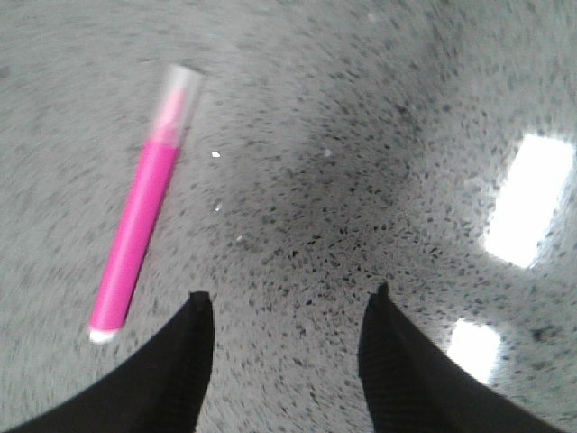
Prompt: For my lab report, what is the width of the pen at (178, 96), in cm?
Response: 1.6

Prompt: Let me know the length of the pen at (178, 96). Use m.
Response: 0.148

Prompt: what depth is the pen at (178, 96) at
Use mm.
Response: 210

